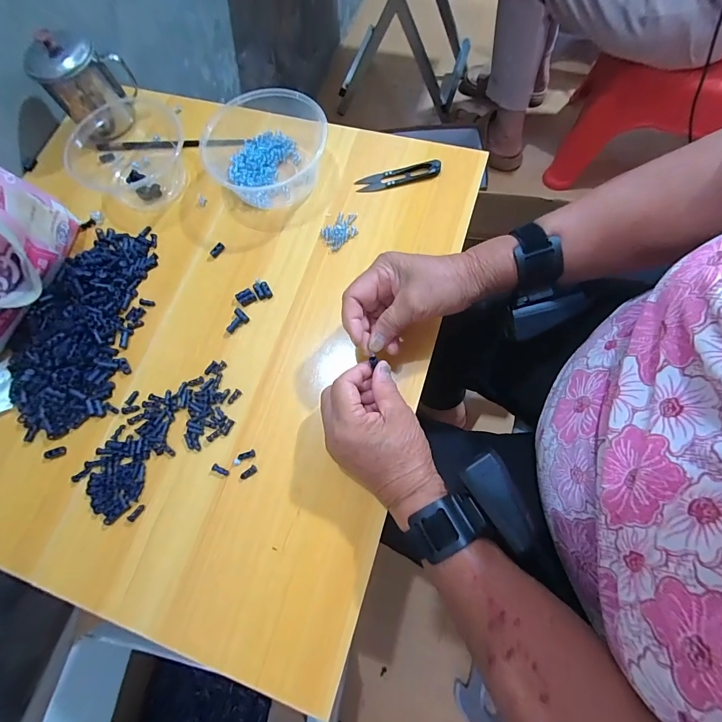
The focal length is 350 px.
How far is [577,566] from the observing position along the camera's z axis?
261 mm

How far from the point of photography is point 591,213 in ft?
0.90

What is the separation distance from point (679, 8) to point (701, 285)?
0.77 meters

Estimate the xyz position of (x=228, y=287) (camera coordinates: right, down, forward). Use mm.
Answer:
(-150, -83, 395)

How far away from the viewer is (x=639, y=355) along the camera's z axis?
229mm

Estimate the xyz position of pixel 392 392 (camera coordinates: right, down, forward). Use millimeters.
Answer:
(28, 28, 309)

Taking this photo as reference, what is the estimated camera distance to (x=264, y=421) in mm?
353

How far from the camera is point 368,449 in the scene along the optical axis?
0.909 feet

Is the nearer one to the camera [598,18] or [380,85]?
[598,18]

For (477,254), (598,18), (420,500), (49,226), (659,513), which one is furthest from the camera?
(598,18)

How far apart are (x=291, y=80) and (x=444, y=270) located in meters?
1.09

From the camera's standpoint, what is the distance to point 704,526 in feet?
0.55

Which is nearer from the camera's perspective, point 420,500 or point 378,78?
point 420,500

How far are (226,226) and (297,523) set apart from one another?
346 mm

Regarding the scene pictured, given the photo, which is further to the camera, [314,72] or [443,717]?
[314,72]

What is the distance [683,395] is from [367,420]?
20.2 cm

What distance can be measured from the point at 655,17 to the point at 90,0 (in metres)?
0.91

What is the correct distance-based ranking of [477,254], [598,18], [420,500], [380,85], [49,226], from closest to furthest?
1. [420,500]
2. [477,254]
3. [49,226]
4. [598,18]
5. [380,85]

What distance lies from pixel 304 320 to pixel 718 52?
3.072ft

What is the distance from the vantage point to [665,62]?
680 mm

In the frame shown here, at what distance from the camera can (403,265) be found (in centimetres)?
29.9

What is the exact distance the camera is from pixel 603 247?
277 mm

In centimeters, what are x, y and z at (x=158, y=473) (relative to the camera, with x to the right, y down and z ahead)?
(-20.1, 11.2, 34.7)
